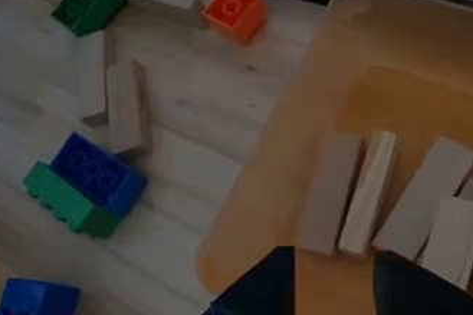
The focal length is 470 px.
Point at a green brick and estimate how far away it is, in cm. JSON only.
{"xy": [91, 220], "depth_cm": 30.6}
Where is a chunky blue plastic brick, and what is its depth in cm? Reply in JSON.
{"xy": [91, 169], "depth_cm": 32.1}
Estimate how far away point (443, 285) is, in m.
0.09
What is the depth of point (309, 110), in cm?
31.5
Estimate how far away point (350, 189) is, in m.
0.28
